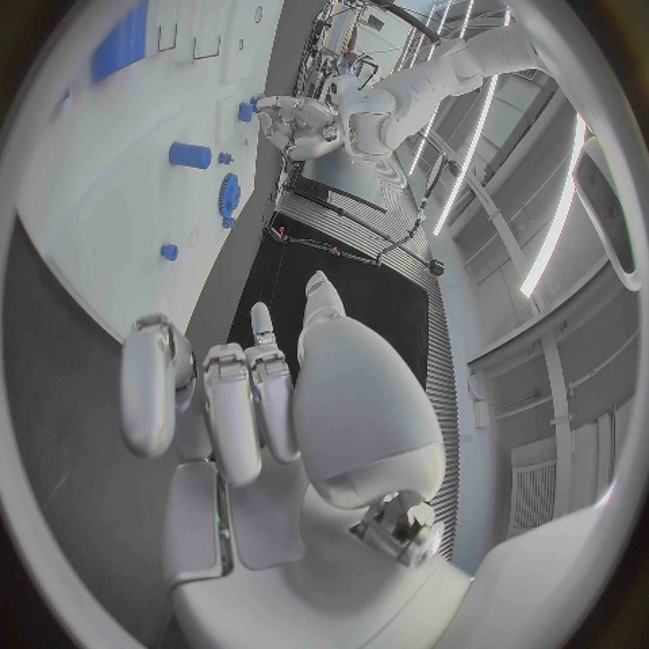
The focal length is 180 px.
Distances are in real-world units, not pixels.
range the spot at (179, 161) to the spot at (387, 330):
1153mm
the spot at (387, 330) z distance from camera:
1106mm
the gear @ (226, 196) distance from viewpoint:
243mm
